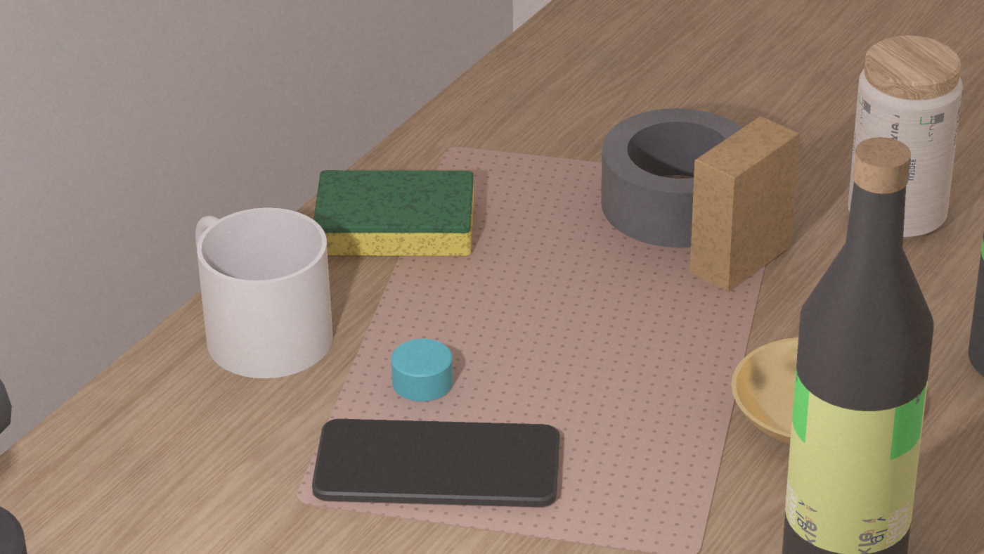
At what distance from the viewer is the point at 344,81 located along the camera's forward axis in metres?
2.250

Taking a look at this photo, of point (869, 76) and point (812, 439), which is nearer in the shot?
point (812, 439)

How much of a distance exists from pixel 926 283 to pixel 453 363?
0.346 metres

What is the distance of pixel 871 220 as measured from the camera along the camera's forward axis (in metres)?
1.331

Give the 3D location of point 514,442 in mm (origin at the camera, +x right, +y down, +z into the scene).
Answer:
(15, 108, 1580)

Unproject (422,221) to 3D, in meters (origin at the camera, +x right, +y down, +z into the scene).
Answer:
(-0.050, -0.040, 1.750)

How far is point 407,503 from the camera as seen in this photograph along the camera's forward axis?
154.4 centimetres

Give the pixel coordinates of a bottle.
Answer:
(861,378)

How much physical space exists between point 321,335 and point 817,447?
0.398 metres

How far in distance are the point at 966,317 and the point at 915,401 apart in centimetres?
32.1

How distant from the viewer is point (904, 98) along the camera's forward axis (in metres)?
1.700

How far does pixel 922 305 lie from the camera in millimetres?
1371

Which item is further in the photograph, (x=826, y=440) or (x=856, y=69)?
(x=856, y=69)

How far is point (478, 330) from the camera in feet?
5.546

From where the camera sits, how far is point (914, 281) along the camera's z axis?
4.482 feet

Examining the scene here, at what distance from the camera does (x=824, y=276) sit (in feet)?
4.521

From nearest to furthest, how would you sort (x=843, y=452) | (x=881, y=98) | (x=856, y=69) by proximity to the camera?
(x=843, y=452) < (x=881, y=98) < (x=856, y=69)

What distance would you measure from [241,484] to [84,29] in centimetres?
48.9

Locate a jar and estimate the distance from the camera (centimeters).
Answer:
(915, 116), 170.3 centimeters
